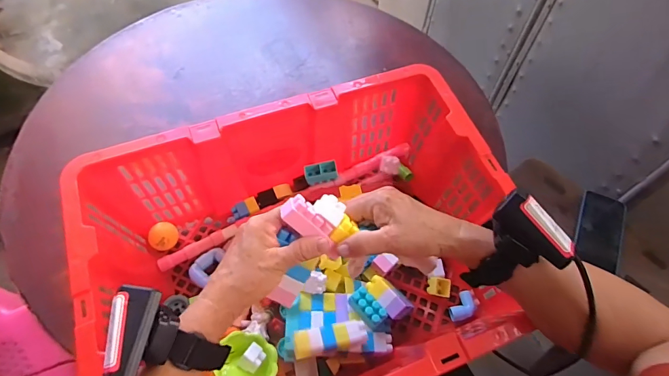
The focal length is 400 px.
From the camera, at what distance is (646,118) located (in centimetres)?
67.9

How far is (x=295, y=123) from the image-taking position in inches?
20.47

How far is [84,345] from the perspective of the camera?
366 mm

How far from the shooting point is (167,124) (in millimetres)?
692

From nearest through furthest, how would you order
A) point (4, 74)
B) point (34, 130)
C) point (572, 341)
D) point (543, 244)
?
point (543, 244) < point (572, 341) < point (34, 130) < point (4, 74)

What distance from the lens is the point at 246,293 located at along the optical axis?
0.345 meters

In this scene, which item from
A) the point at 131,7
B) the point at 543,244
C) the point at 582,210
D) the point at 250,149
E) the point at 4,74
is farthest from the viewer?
the point at 131,7

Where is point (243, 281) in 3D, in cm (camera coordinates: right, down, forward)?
(-7.7, 7.9, 34.3)

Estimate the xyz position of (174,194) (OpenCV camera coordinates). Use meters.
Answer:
(-0.213, 0.009, 0.539)

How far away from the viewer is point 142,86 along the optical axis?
72.6 centimetres

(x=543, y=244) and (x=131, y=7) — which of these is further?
(x=131, y=7)

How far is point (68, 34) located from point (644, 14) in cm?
174.5

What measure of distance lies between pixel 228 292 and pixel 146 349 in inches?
2.83

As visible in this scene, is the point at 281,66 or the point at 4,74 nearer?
the point at 281,66

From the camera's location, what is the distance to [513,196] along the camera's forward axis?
339 mm

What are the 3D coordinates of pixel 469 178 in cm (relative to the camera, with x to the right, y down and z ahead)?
(16.8, -1.1, 50.2)

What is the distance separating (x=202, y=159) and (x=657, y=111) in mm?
708

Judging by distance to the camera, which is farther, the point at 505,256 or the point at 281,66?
the point at 281,66

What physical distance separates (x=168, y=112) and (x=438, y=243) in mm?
543

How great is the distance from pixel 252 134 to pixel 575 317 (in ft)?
1.290

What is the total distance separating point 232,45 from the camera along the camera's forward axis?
0.781m

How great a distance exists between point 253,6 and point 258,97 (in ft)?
0.891

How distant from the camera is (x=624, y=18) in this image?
2.233 feet
